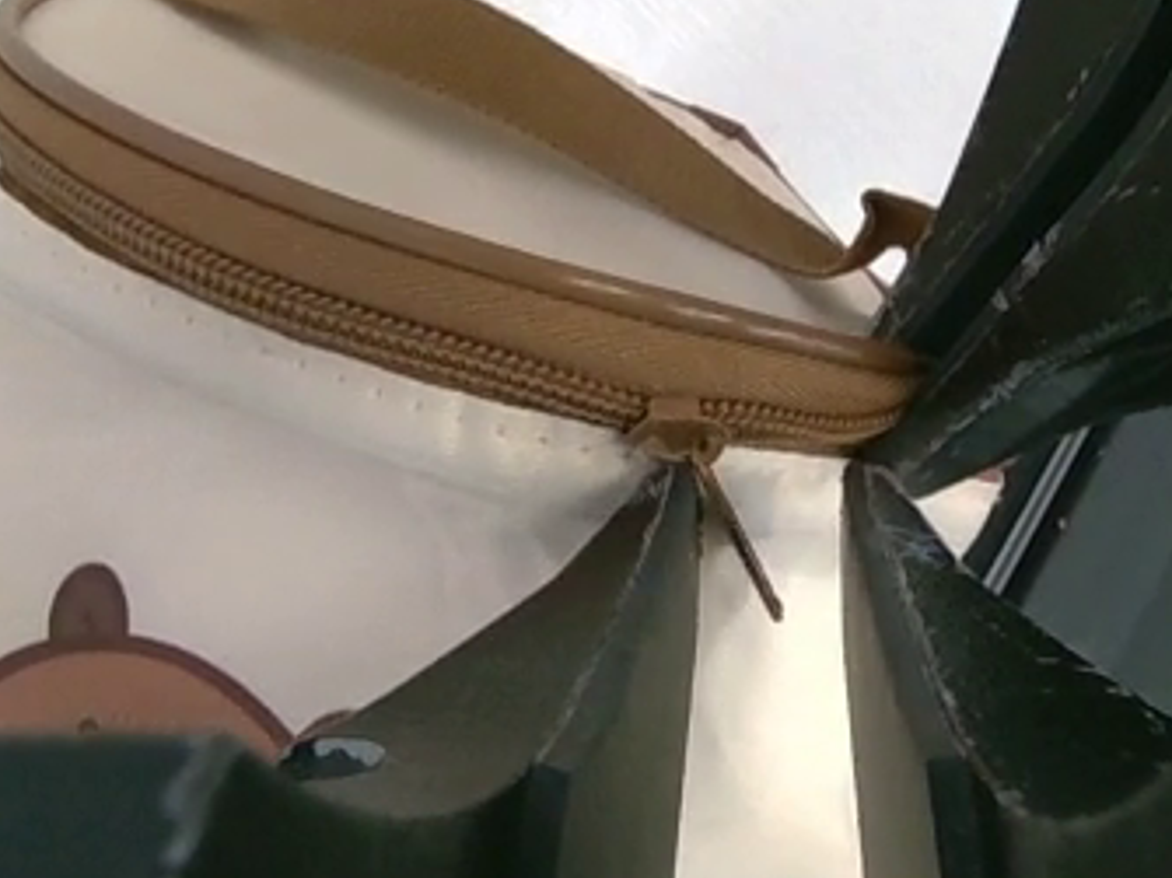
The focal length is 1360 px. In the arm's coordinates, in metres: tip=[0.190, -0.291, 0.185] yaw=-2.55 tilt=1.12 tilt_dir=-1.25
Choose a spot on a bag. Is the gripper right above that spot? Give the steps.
Bag: pixel (358, 288)
Going straight down, the gripper lands at: (731, 529)
Offset right in the picture ≈ -0.042 m
Offset up in the picture ≈ 0.023 m
Picture right, in the arm's axes = (cos(yaw), sin(yaw)) = (cos(-2.55), sin(-2.55)) = (-0.830, -0.558)
Picture up, in the arm's axes = (-sin(yaw), cos(yaw)) = (0.558, -0.830)
Move = offset right * picture right + offset up * picture up = -0.042 * (-0.830, -0.558) + 0.023 * (0.558, -0.830) = (0.048, 0.004) m
New position = tip + move = (0.190, -0.291) + (0.048, 0.004) = (0.238, -0.287) m
Length of the move = sqrt(0.048^2 + 0.004^2) = 0.048 m
Lined up (within 0.02 m)? 0.048 >= 0.02, so no
